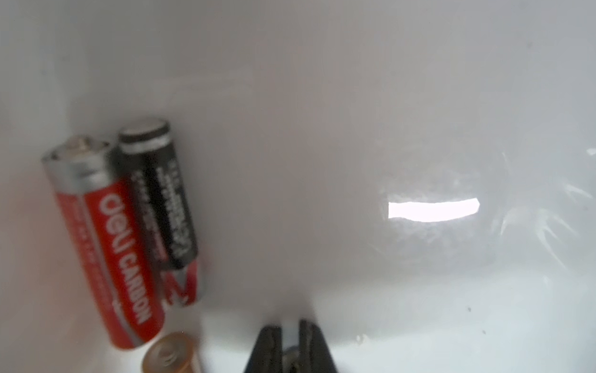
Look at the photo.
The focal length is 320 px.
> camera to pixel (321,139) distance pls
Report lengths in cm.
About 7.0cm from the camera.
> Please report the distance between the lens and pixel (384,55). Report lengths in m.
Close to 0.062m.
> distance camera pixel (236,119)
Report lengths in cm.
Its depth is about 6.8cm.
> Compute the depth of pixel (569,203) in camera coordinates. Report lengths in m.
The depth is 0.077m.
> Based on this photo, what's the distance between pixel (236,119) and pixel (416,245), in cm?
About 5.3cm apart.
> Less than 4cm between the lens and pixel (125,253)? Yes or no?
No.
